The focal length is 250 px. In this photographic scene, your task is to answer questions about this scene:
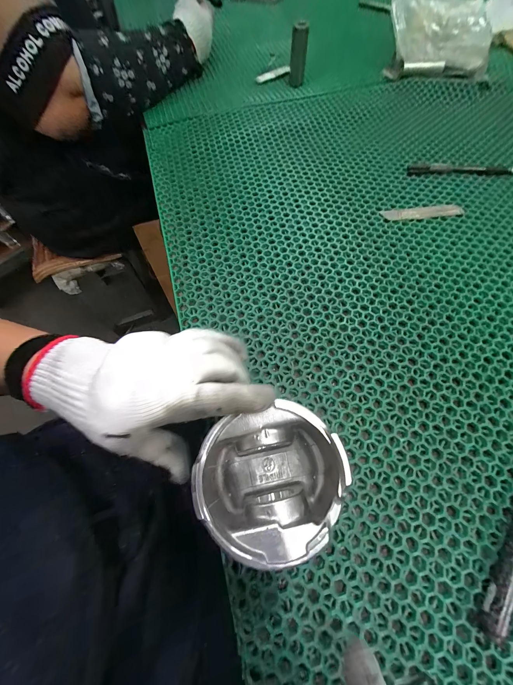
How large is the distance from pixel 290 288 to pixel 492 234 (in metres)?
0.266

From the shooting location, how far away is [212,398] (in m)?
0.163

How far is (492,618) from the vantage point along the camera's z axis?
0.167 m

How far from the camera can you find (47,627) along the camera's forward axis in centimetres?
14.0

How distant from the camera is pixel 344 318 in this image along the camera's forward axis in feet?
0.911

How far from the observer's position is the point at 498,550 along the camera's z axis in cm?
19.1

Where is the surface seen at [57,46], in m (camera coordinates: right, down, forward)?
(-0.259, -0.385, 0.328)

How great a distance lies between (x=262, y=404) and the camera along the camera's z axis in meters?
0.160

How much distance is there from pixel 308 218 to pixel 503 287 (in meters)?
0.241

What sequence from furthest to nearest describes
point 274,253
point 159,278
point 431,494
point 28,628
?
1. point 159,278
2. point 274,253
3. point 431,494
4. point 28,628

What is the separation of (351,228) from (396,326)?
0.148 m

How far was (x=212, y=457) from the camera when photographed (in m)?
0.192

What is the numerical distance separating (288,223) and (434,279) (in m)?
0.191

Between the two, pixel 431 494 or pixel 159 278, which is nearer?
pixel 431 494

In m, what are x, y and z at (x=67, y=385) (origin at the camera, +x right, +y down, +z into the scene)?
(-0.131, 0.030, 0.174)

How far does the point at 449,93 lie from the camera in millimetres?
446

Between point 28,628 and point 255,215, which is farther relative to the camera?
point 255,215

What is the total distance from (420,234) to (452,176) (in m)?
0.125

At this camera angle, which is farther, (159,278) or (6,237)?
(6,237)

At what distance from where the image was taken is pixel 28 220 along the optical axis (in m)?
0.597

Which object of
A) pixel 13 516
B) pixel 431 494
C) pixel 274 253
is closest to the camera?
pixel 13 516

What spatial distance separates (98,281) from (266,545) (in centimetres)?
113.7

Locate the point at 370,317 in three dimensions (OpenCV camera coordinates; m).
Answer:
(0.125, -0.028, 0.277)
